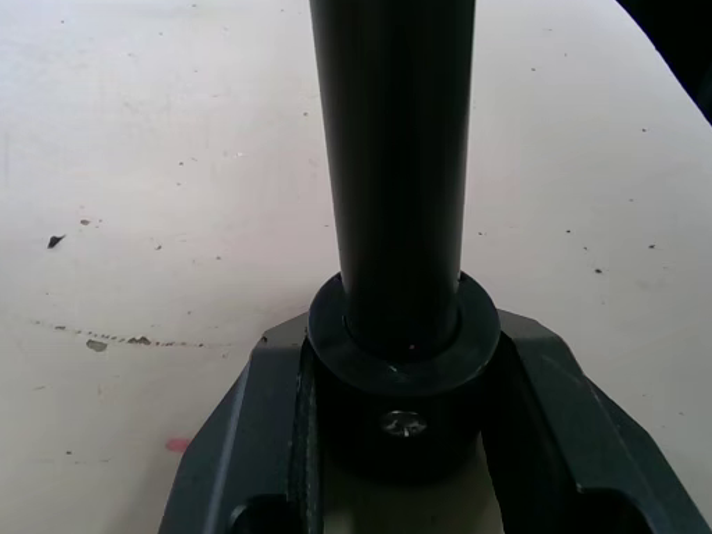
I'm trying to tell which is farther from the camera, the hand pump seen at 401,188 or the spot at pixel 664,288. The spot at pixel 664,288 is the more distant one.
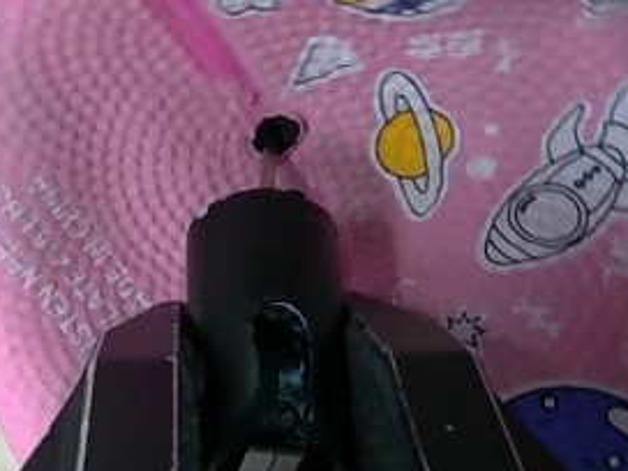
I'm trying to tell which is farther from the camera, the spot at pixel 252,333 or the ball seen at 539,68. The ball seen at 539,68 is the more distant one.
